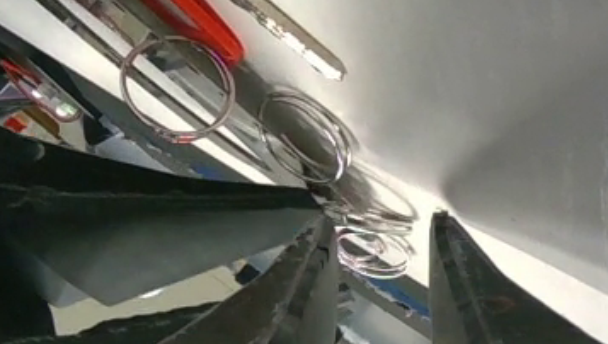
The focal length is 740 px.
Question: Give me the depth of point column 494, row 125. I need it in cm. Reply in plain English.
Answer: That's 10.6 centimeters.

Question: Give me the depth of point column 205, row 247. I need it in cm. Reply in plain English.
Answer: That's 20.2 centimeters.

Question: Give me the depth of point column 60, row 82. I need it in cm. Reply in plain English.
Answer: That's 43.3 centimeters.

